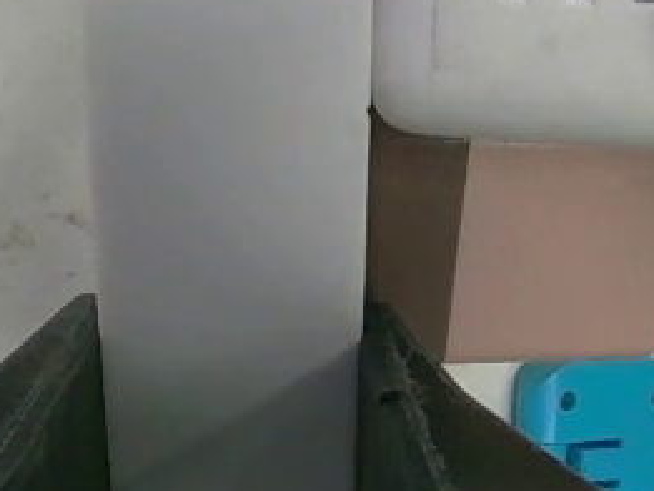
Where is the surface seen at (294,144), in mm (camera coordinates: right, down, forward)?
(-4, -11, 117)

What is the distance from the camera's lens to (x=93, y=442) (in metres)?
0.12

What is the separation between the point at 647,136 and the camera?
0.12m

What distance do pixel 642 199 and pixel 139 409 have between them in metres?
0.07

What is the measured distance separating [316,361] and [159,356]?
0.061 ft

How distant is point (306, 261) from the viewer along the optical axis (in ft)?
0.40

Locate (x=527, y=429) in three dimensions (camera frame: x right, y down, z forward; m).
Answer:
(0.060, 0.055, 0.333)

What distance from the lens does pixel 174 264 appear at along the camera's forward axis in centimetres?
12.2

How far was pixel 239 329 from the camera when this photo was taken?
126mm

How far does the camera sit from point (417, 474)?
0.291 feet

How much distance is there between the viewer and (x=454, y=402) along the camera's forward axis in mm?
106

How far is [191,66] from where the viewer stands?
113 millimetres

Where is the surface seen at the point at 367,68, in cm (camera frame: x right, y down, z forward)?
(0.4, -1.9, 11.5)

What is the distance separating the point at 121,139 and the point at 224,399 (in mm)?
34

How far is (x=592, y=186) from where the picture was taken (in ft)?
0.48
